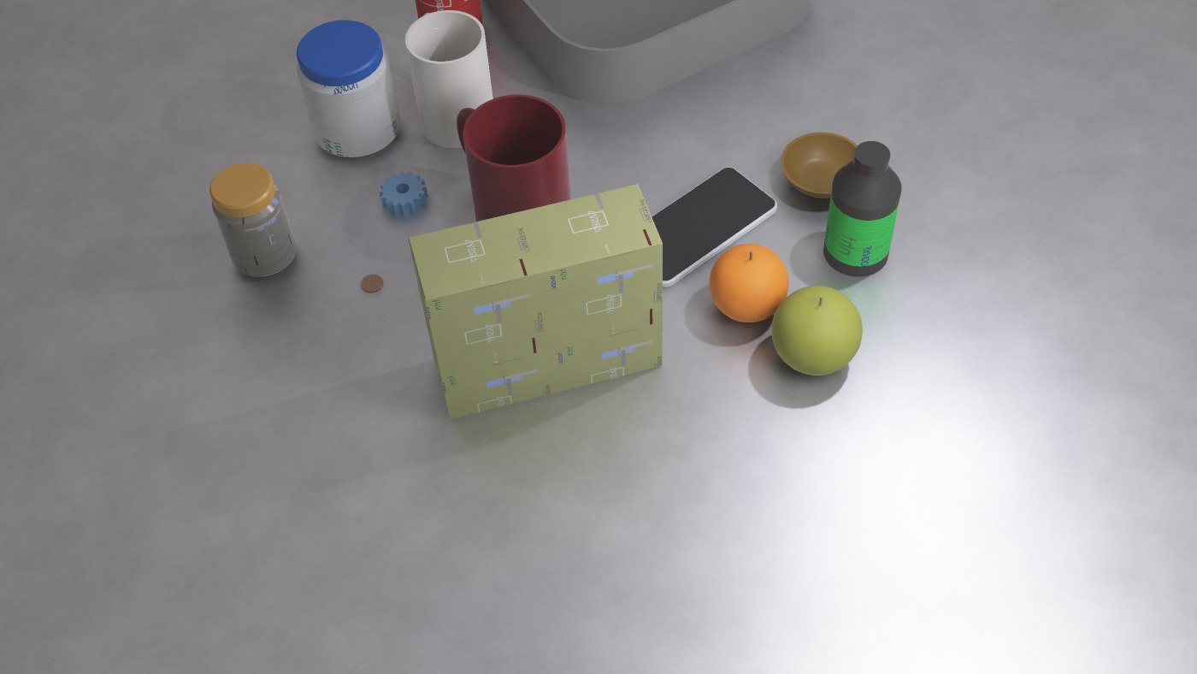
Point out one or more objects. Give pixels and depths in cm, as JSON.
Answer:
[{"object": "jar", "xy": [348, 88], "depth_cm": 132.5}, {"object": "phone", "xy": [709, 221], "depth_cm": 132.3}]

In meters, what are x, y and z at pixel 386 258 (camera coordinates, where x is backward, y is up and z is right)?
(-1.319, 0.072, -0.197)

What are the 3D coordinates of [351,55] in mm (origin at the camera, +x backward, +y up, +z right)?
(-1328, 262, -230)

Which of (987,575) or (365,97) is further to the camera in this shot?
(365,97)

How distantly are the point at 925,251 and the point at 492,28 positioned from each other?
52.1 centimetres

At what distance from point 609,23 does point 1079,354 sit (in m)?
0.597

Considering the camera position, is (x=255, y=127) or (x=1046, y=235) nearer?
(x=1046, y=235)

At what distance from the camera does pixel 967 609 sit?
1.087 meters

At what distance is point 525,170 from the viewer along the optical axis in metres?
1.235

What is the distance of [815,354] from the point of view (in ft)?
3.859

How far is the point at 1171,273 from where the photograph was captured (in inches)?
50.29

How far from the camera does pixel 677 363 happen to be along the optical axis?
48.65 inches

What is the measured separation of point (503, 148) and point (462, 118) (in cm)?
4.9

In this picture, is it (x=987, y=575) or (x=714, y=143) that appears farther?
(x=714, y=143)

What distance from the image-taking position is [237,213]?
123.8 centimetres

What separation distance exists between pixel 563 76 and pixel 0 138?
1.867 feet

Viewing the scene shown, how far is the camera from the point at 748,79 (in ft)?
4.749

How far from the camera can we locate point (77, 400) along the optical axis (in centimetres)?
123.4
